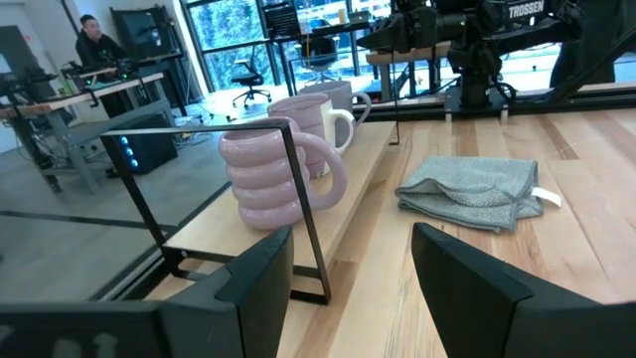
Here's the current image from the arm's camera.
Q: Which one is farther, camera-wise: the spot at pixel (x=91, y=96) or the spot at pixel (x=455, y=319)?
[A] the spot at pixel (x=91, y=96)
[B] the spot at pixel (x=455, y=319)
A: A
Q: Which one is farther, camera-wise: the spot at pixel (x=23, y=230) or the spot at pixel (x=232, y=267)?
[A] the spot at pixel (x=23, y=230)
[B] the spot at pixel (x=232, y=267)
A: A
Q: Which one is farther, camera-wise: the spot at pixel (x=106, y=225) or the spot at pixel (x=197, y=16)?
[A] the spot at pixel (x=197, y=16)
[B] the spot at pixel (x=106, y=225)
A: A
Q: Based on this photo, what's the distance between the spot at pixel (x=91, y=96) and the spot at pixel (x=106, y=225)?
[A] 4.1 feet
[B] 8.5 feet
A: A
